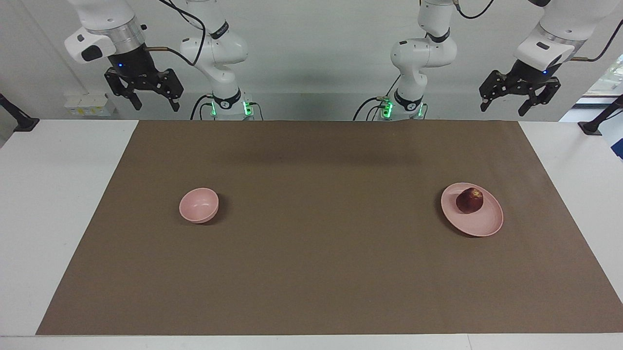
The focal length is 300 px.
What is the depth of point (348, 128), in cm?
121.8
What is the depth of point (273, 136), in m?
1.186
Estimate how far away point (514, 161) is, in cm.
112.5
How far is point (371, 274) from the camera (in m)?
0.867
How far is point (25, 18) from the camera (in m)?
1.489
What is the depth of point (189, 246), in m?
0.912
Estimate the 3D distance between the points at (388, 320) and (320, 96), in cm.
147.4
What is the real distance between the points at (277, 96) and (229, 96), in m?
0.700
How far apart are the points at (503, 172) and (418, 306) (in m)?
0.617
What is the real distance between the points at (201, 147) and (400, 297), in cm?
86.6
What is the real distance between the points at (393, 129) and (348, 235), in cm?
51.3
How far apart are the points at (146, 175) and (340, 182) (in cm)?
69.5
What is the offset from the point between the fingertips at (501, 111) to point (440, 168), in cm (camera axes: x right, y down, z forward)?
0.7, 13.3, 36.3
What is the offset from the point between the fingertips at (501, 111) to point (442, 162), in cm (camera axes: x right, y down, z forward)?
2.3, 11.1, 37.8
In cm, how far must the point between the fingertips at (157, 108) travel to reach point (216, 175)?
39.7
